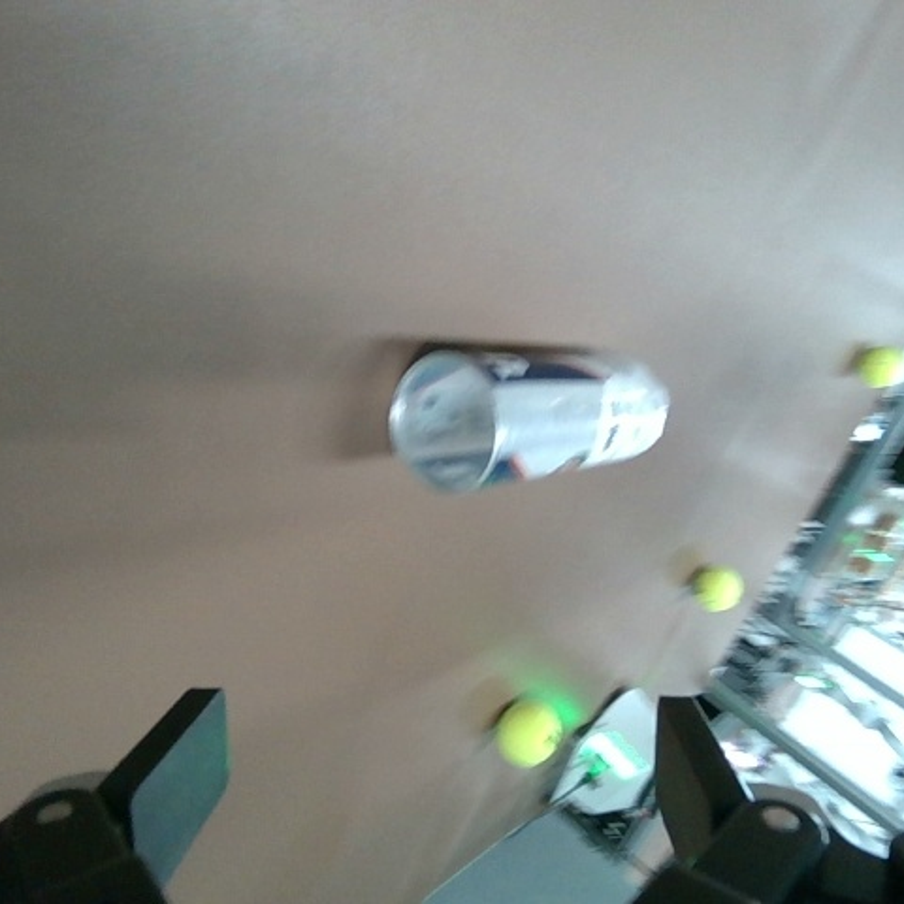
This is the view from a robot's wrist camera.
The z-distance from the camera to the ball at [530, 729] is 77.9 cm.
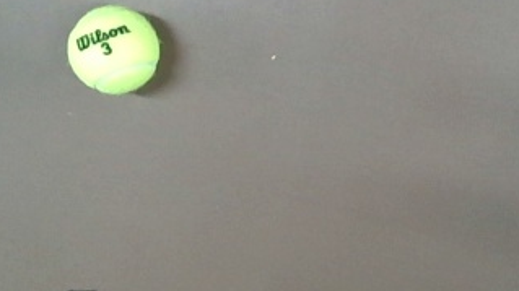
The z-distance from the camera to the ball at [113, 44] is 46.9 cm.
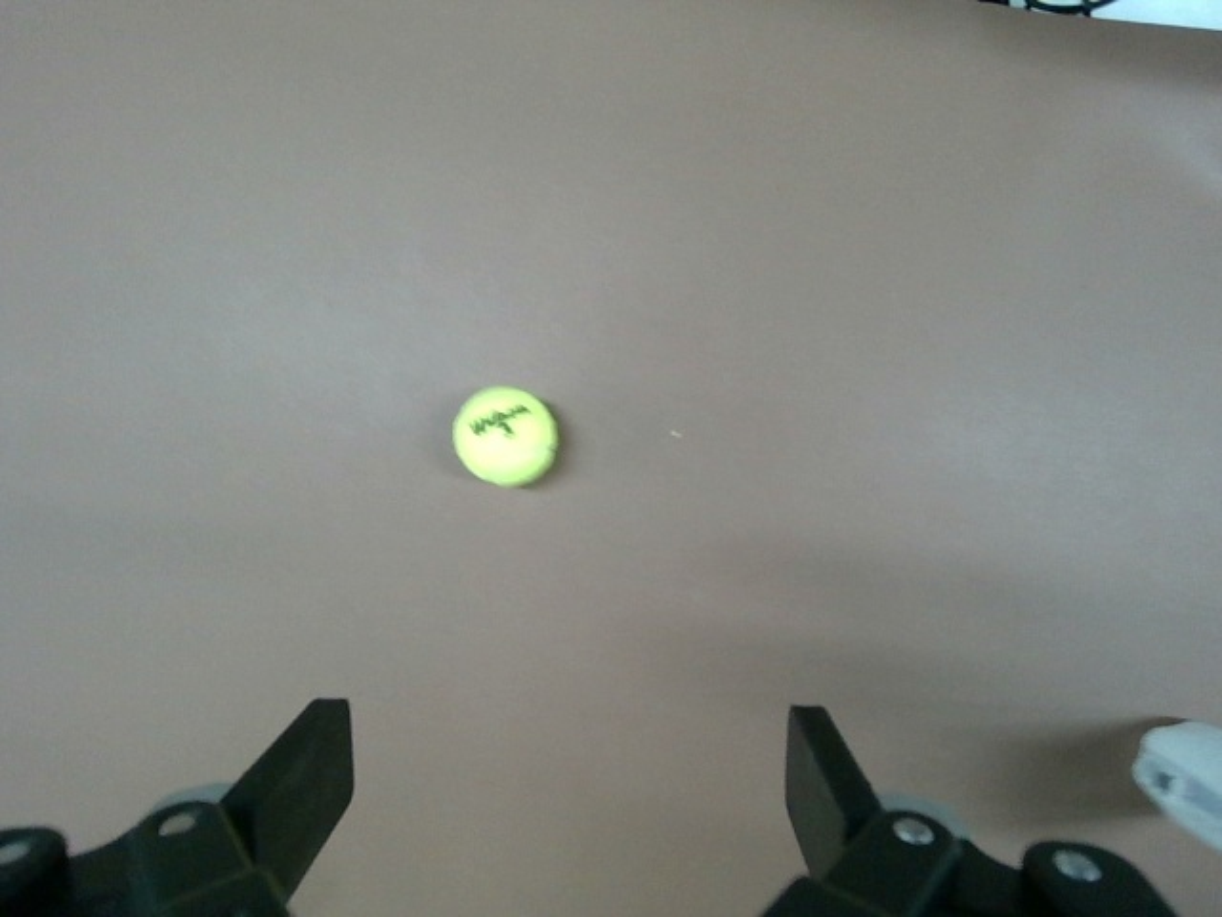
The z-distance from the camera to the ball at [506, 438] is 49.8 cm.
